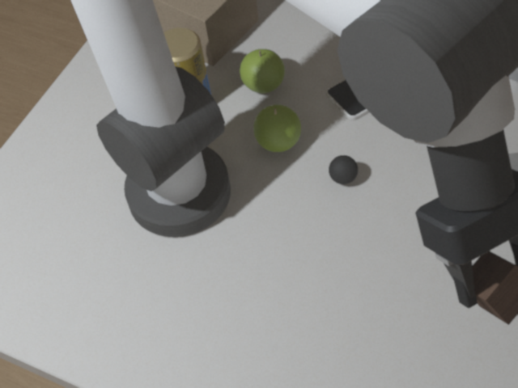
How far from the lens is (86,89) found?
4.408 feet

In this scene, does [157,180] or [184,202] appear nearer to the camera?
[157,180]

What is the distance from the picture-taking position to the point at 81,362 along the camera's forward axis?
107.3 cm

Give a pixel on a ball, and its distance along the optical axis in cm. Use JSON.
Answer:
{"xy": [343, 170], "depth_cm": 116.4}

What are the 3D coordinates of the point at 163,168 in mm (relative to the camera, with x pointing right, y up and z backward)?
(-114, 30, -1049)

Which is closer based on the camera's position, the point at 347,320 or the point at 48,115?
the point at 347,320

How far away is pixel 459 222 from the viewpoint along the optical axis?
2.258 feet

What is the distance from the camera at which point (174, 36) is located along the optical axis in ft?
3.994

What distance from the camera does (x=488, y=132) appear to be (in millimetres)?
653

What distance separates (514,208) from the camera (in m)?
0.701

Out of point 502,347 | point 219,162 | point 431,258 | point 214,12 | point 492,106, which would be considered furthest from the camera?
point 214,12

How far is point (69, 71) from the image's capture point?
1369 millimetres

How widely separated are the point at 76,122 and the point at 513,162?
62.7cm

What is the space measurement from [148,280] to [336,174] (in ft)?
0.927

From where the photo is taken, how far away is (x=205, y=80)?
1257 millimetres

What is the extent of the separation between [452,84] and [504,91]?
0.076 meters

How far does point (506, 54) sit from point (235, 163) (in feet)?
2.105

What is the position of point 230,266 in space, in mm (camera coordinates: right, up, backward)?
(-37, -93, -1134)
